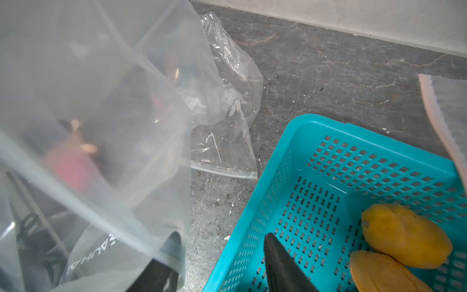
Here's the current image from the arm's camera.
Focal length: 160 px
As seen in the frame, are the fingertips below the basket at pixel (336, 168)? Yes.
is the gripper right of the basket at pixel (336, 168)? No.
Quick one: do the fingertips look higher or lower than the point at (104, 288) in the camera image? Higher.
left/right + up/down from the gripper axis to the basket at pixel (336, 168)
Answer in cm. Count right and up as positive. (16.6, -5.0)
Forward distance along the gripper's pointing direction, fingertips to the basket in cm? 14.5
